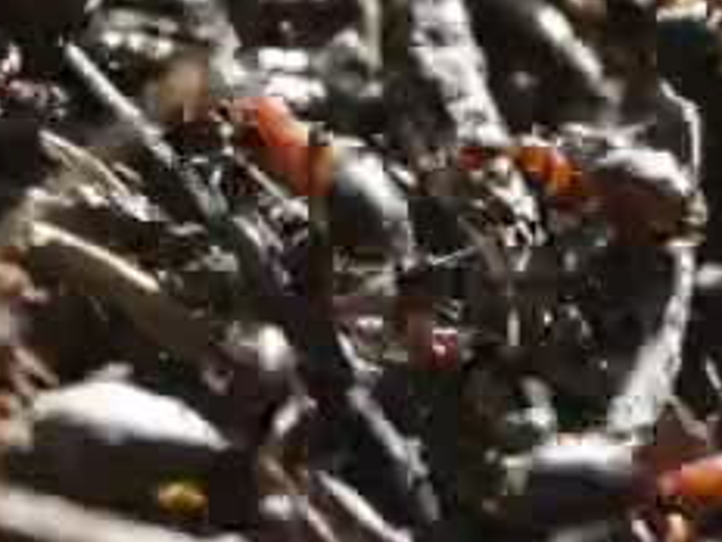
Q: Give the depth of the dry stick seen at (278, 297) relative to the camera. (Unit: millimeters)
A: 116
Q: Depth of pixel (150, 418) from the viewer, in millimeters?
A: 109
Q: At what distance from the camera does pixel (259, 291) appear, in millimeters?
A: 116
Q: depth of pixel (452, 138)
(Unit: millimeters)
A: 127
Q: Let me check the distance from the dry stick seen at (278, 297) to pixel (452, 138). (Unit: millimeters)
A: 13
